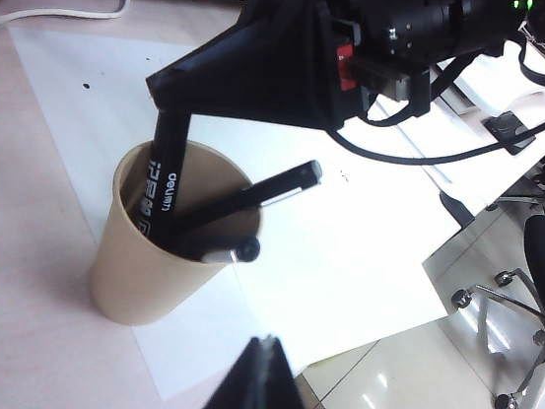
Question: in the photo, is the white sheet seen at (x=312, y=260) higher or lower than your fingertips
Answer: higher

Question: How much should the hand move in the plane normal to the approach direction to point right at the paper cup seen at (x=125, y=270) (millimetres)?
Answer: 76 millimetres left, 59 millimetres down

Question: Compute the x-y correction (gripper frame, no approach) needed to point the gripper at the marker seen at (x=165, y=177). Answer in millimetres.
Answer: 62 millimetres left, 27 millimetres down

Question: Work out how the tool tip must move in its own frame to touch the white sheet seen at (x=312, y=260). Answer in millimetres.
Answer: 9 millimetres right, 162 millimetres down, 223 millimetres forward

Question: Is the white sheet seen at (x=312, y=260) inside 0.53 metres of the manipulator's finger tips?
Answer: yep

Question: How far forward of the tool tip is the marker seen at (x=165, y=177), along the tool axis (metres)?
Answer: approx. 0.122 metres

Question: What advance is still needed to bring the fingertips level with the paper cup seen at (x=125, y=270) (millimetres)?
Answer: approx. 93 millimetres

